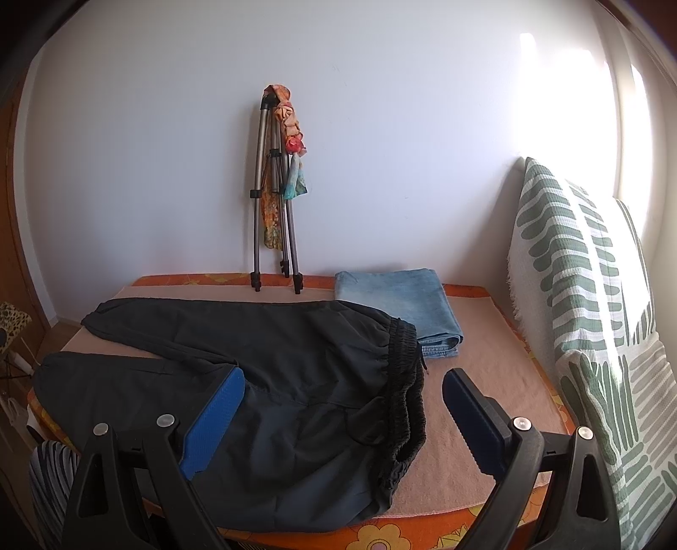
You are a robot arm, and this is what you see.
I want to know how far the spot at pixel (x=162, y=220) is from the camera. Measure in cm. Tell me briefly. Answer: It's 66.4 cm away.
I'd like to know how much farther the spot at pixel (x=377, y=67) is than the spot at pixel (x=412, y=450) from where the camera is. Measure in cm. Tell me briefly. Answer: Around 23.0 cm, I think.
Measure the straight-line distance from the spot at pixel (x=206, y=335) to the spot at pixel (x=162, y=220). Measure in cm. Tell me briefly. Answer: About 47.0 cm apart.
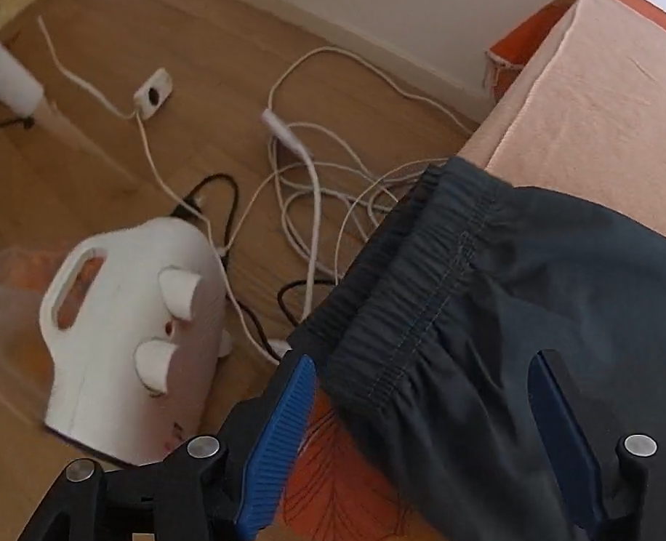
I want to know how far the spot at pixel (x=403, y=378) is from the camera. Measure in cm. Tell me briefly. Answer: It's 14.5 cm away.
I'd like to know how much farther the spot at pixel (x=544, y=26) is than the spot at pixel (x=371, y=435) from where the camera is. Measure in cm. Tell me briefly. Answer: Around 36.2 cm, I think.
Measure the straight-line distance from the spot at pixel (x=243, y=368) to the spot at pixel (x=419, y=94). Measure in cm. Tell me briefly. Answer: About 53.2 cm apart.
